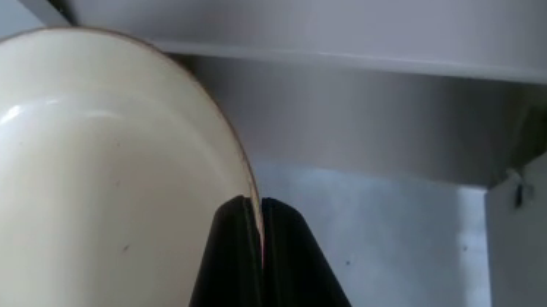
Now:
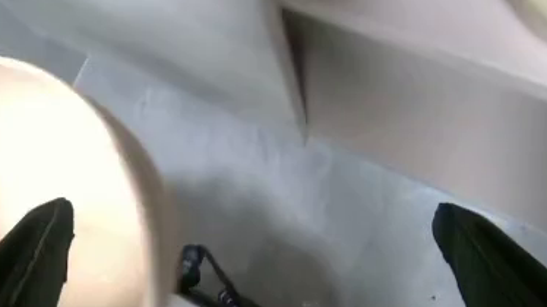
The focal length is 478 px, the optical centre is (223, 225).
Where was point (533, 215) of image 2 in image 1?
[389, 165]
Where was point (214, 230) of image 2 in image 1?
hidden
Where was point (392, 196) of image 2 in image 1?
[285, 186]
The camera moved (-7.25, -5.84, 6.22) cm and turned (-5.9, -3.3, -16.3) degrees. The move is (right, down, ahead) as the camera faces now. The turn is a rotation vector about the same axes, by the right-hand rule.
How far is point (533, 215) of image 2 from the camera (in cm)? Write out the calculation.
Match in image 1: (389, 165)
Lens distortion: small
Without the rotation = (389, 165) rotated by (5.9, 3.3, 16.3) degrees = (440, 168)
Shift in x = 440 - 533 = -93 px
Pixels from centre = 440 - 223 = 217 px
Depth = (focal length × move right - pixels from centre × move ahead) / shift = (478 × (-7.25) - 217 × 6.22) / (-93) = (-3465.5 - 1349.74) / (-93) = -4815.24 / (-93) = 51.8 cm
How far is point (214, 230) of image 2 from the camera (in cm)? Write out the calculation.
Match in image 1: hidden, so can't triangulate
Depth by eye ≈ 73.2 cm
